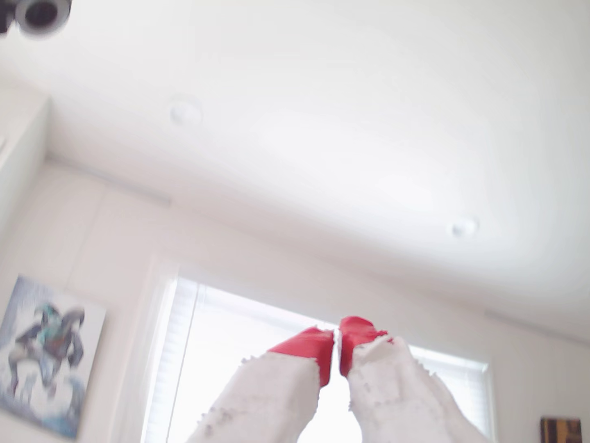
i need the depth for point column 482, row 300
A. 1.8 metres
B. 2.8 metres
A. 1.8 metres
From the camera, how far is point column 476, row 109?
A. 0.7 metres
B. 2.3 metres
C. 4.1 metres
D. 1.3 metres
D. 1.3 metres
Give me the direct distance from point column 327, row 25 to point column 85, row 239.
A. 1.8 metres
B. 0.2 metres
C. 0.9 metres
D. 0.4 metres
C. 0.9 metres
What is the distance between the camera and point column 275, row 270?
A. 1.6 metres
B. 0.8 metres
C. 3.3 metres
A. 1.6 metres
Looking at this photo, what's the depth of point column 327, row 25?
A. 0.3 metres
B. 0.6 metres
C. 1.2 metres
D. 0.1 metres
C. 1.2 metres
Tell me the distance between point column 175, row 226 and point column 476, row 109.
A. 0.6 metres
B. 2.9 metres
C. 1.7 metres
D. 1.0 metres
D. 1.0 metres
